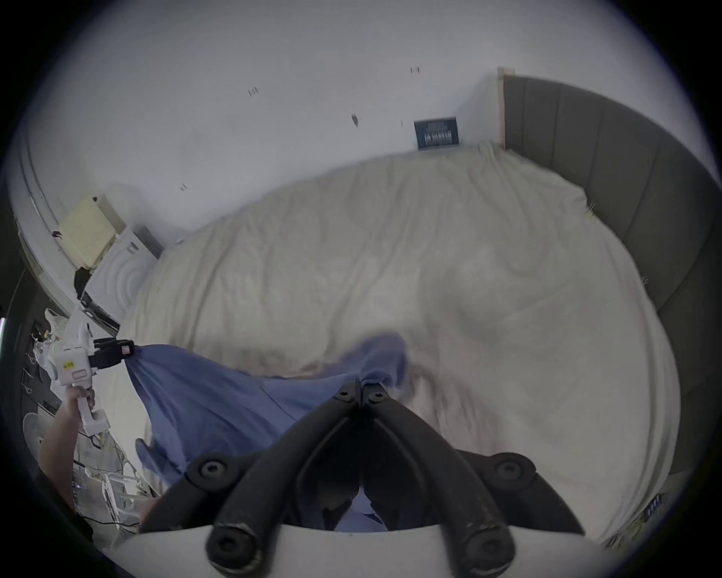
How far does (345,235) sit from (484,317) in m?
0.33

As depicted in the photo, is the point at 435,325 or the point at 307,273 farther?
the point at 307,273

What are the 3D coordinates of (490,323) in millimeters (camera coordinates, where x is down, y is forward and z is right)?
(46, 255, 177)

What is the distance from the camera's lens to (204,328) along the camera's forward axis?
42.0 centimetres

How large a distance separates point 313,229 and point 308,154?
1.655ft

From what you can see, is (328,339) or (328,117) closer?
(328,339)

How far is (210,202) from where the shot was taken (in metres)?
0.93

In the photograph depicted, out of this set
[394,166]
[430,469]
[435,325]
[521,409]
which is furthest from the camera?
[394,166]

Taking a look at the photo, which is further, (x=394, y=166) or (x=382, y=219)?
(x=394, y=166)

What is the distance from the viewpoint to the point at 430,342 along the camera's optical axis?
0.27m

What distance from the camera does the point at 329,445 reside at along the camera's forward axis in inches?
2.48

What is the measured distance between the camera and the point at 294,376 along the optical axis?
300mm

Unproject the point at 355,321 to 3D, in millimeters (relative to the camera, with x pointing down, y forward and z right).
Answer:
(49, 326, -9)

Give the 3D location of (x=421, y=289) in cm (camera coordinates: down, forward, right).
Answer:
(0.1, 32.1, 9.4)

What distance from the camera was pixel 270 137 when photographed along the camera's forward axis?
704 millimetres

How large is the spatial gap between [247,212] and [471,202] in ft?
2.74

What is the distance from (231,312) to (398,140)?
84.8cm

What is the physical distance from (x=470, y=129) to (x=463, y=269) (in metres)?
0.76

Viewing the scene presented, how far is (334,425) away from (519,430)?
0.811ft

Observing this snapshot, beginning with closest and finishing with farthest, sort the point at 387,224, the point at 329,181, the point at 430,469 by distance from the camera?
the point at 430,469
the point at 387,224
the point at 329,181

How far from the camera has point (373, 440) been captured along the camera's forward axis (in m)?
0.08

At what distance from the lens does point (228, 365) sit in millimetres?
342

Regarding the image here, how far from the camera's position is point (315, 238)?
49.6 centimetres
